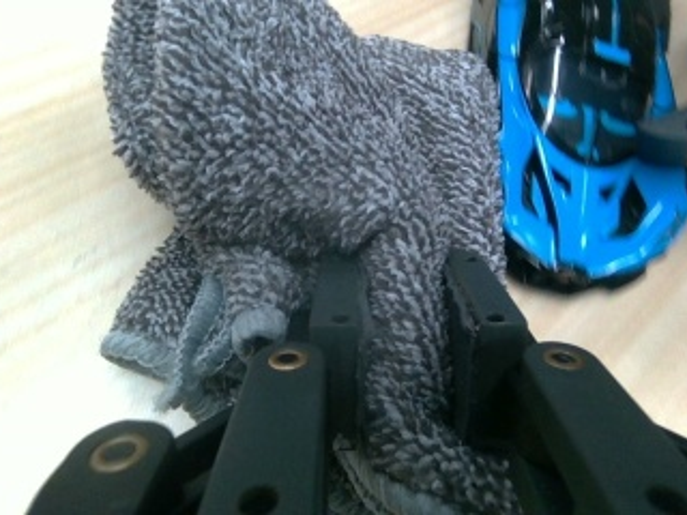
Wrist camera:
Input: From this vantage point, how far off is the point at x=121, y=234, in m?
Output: 0.123
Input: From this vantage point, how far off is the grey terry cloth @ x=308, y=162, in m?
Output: 0.082
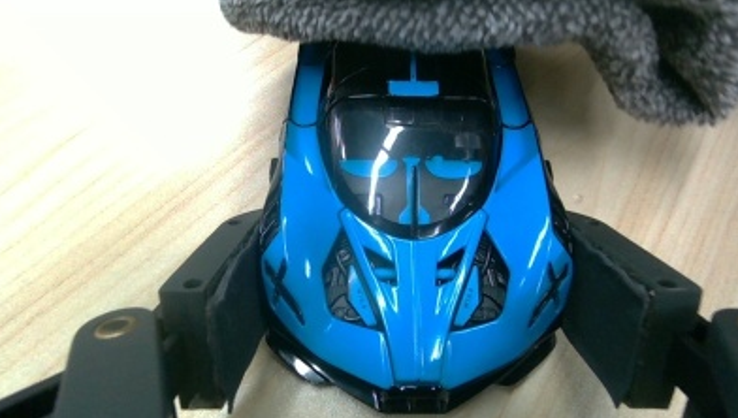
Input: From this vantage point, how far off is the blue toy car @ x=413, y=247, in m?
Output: 0.077
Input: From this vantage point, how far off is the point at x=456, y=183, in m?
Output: 0.083
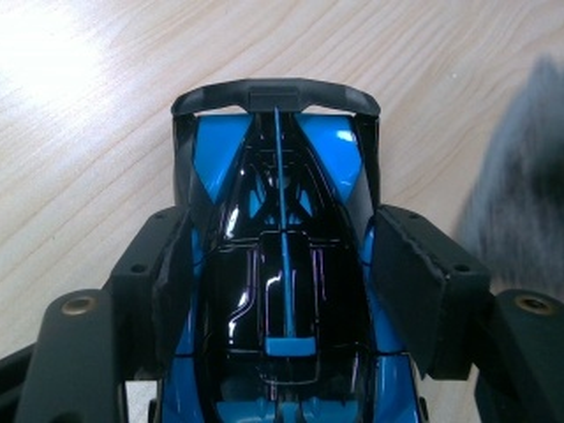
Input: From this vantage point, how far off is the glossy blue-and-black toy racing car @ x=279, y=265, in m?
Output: 0.086
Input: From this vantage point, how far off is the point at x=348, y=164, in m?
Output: 0.106
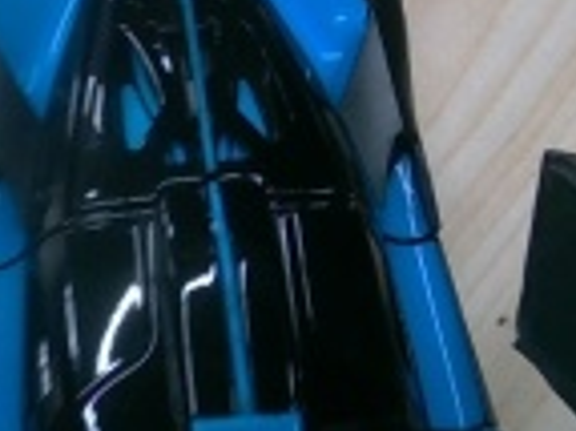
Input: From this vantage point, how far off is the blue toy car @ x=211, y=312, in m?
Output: 0.090
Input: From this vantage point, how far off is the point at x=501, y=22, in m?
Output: 0.168
